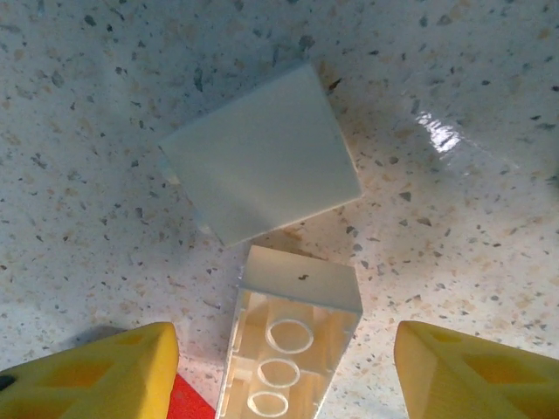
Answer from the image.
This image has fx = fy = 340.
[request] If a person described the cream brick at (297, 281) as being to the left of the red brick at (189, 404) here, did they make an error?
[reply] yes
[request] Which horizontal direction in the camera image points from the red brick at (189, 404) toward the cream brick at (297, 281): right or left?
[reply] right
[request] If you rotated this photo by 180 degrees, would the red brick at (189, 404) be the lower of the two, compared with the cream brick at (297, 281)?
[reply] no
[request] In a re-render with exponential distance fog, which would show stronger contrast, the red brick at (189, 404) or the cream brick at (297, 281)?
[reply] the cream brick
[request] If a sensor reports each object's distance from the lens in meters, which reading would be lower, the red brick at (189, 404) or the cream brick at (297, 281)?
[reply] the cream brick
